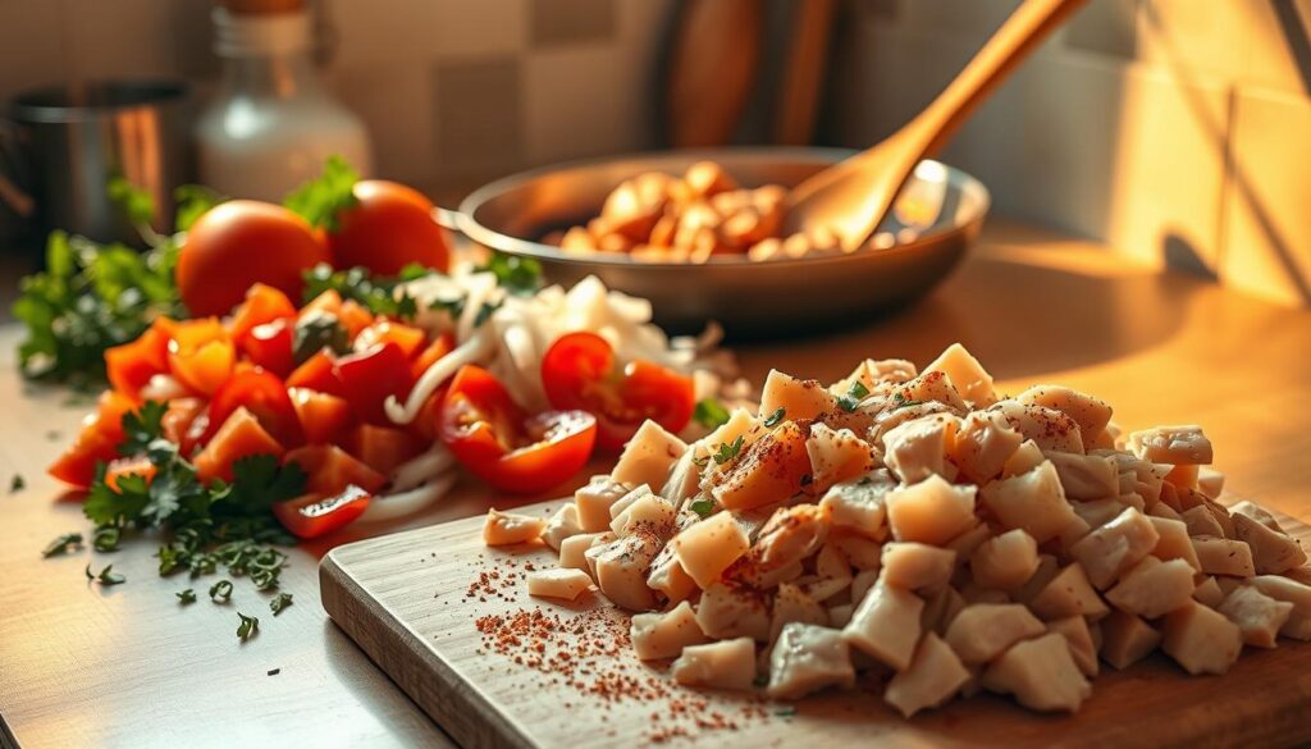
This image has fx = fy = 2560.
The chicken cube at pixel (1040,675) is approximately 2.3 centimeters in width.
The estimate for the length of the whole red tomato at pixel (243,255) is 6.1 centimeters.
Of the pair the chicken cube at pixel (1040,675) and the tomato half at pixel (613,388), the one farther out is the tomato half.
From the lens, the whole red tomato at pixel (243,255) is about 108.2 centimeters away.
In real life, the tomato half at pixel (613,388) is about 6.1 centimeters long.
